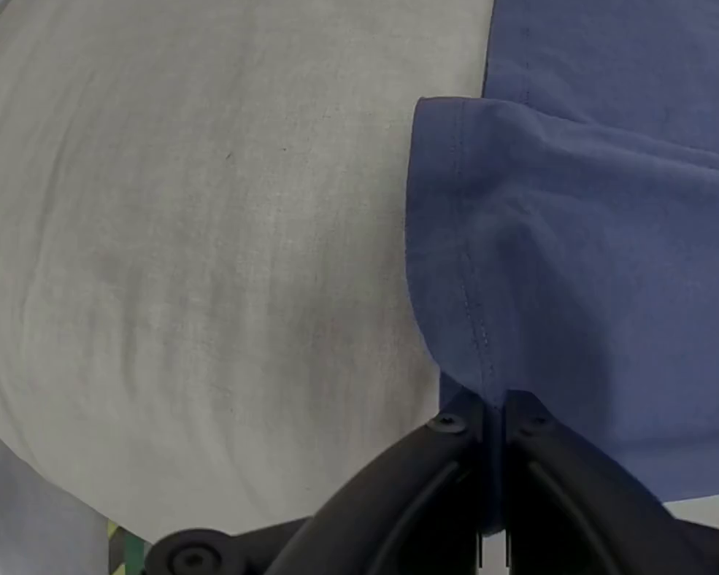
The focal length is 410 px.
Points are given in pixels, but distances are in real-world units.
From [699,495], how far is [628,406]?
57 mm

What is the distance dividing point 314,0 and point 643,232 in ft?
0.73

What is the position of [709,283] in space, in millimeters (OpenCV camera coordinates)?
(144, 4, 131)

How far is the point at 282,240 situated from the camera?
6.72 inches

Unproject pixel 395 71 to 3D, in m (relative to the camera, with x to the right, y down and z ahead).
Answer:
(0.013, -0.103, 0.183)

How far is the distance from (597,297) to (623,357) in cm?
2.6

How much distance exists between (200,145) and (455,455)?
0.18 meters

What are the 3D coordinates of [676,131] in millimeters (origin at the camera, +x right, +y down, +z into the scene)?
(151, -74, 149)

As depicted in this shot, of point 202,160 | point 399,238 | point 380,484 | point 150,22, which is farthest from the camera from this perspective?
point 150,22

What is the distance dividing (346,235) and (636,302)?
118 millimetres

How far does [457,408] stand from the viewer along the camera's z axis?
9.9cm

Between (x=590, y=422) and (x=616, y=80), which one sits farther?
(x=616, y=80)

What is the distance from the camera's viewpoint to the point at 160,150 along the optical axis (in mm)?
200

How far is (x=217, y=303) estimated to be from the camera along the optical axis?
17.1cm

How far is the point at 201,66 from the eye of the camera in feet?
0.70

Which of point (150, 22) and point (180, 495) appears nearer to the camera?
point (180, 495)

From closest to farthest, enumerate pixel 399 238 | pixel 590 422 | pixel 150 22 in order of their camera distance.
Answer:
1. pixel 590 422
2. pixel 399 238
3. pixel 150 22

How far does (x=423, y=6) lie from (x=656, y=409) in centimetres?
23.4

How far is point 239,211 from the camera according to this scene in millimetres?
178

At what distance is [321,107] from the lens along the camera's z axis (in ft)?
0.61

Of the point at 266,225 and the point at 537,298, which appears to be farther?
the point at 266,225

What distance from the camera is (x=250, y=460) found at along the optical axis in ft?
0.53

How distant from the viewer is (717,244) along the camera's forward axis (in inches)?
5.18
